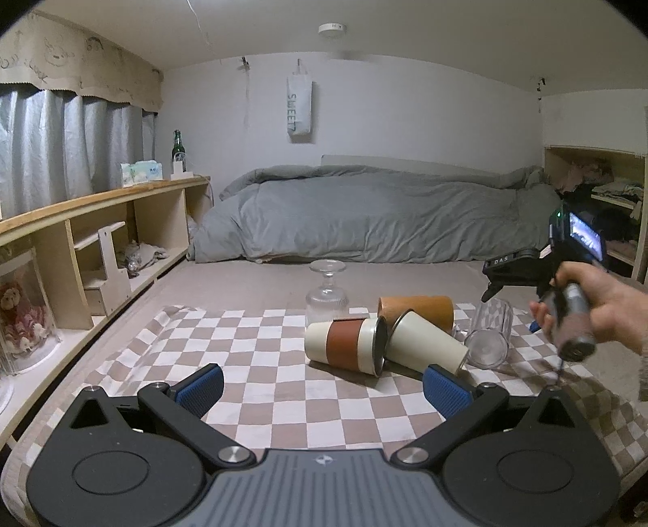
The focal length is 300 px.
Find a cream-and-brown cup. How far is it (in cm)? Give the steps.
Pixel: (352, 344)
Opposite edges: (341, 368), (349, 319)
Apparent size = √((349 − 341)² + (368 − 319)²) = 50 px
Actual size ≈ 6.8 cm
Depth = focal length × actual size / apparent size = 300 × 6.8 / 50 = 40.8 cm
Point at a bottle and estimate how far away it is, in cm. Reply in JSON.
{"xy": [178, 154], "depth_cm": 124.1}
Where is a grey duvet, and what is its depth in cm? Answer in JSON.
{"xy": [343, 213], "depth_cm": 114.2}
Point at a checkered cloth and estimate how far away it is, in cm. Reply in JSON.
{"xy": [280, 401], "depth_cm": 36.3}
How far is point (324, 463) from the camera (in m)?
0.06
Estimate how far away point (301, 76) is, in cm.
112.9
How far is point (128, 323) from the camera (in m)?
0.62
